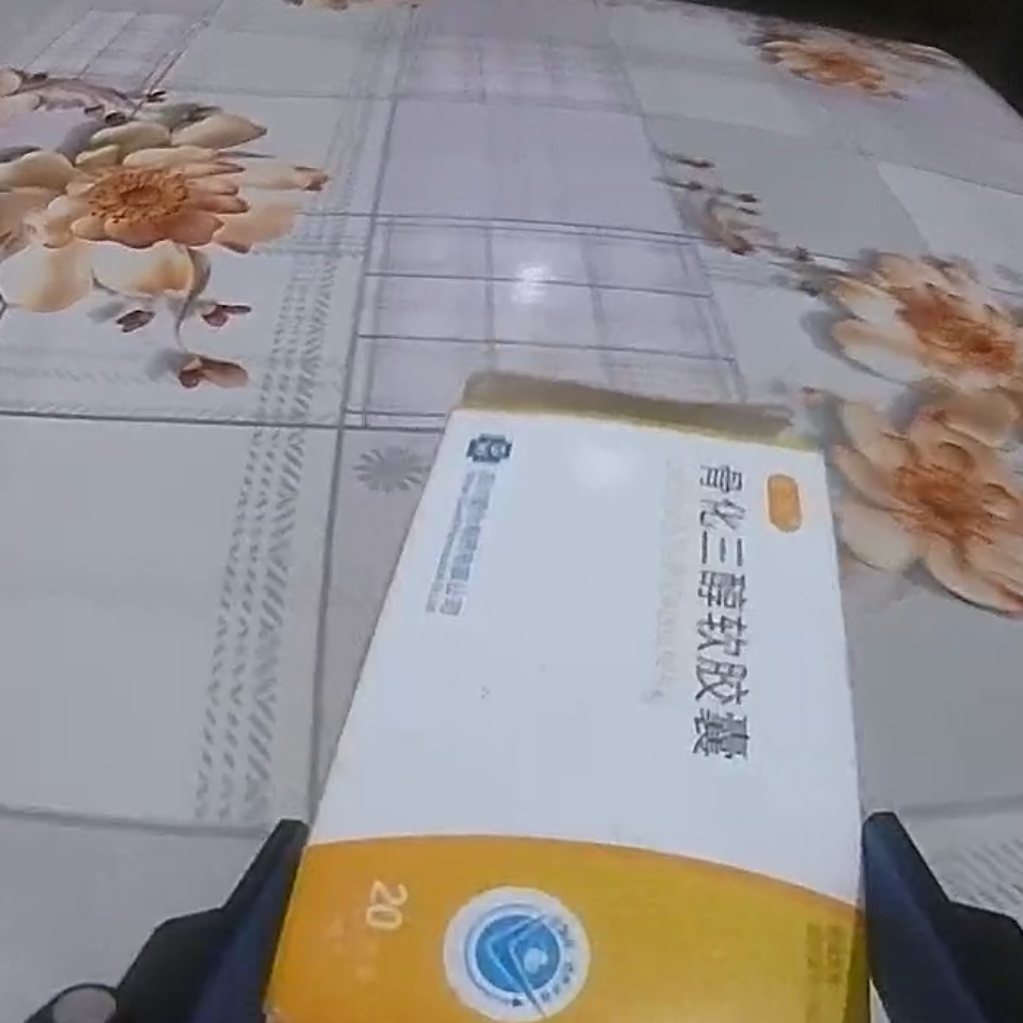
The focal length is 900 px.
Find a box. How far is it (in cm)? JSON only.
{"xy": [601, 790], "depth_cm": 10.9}
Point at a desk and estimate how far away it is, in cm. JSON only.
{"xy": [32, 615], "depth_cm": 14.8}
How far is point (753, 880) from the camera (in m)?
0.10
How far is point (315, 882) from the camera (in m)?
0.10
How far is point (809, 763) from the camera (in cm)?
11.5
